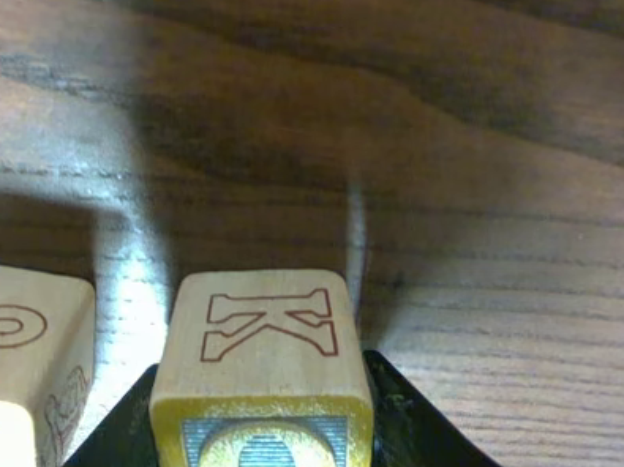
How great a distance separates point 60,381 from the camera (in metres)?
0.08

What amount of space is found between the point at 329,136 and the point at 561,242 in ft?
0.15

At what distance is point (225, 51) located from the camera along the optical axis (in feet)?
0.24

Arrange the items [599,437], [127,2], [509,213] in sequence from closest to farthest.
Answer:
[127,2]
[509,213]
[599,437]

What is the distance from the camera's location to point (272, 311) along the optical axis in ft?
0.28

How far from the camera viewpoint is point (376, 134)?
3.26 inches

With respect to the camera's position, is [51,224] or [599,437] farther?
[599,437]

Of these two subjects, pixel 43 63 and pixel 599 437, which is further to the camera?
pixel 599 437

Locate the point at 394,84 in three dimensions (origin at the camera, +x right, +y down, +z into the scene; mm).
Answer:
(12, -23, 79)

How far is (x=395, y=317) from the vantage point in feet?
0.33

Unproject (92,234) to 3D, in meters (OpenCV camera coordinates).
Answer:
(-0.039, 0.000, 0.087)

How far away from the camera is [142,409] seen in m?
0.07

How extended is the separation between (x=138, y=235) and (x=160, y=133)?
20 mm

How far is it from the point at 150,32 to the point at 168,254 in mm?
38

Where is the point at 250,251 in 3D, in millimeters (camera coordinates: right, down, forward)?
(-11, 3, 91)

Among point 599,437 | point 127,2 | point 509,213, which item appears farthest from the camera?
point 599,437

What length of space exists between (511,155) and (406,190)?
0.02 m

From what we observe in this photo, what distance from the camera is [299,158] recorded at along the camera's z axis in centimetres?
8.4

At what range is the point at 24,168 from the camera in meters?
0.08

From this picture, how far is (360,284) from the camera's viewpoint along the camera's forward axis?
0.315 feet

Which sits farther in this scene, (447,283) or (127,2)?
(447,283)

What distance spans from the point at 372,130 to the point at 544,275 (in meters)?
0.04
